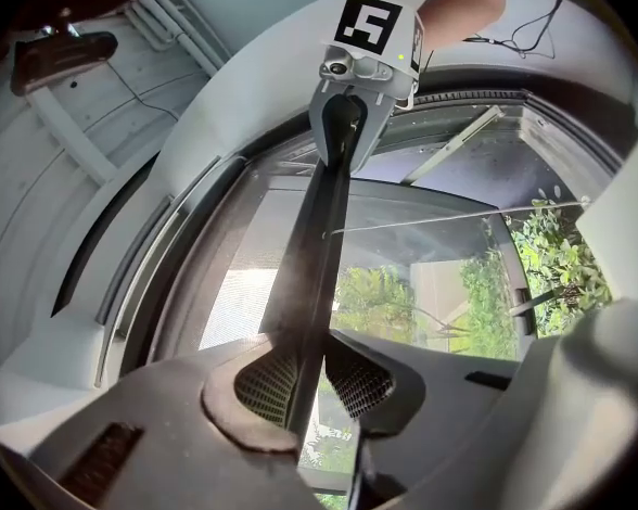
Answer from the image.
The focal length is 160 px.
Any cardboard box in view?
No
